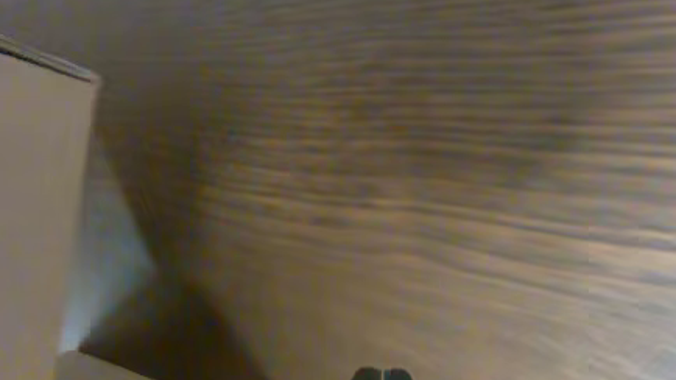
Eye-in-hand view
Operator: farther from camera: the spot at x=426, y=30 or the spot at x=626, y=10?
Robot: That's the spot at x=426, y=30.
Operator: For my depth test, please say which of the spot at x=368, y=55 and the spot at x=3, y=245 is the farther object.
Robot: The spot at x=368, y=55.
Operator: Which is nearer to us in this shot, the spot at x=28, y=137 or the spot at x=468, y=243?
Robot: The spot at x=28, y=137.
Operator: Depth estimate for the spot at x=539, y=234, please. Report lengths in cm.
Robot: Roughly 12.5 cm.
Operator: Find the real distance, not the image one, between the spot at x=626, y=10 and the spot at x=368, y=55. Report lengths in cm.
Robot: About 7.0 cm apart.
